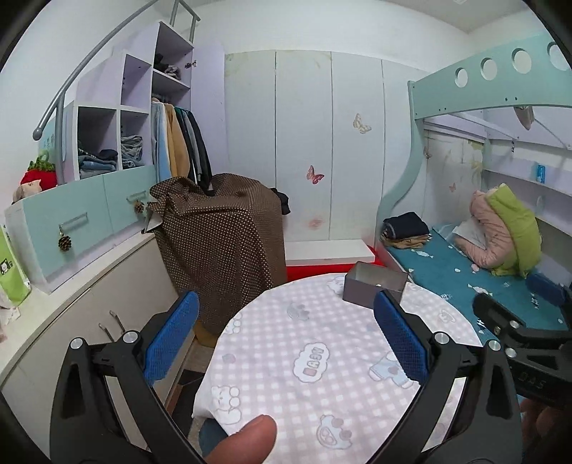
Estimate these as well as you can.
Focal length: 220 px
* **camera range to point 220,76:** 48.1 inches
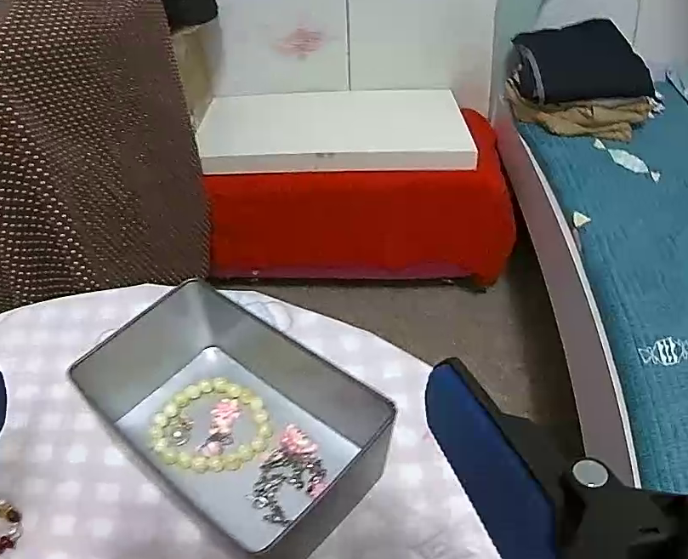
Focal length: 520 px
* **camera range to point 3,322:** 13.7 inches
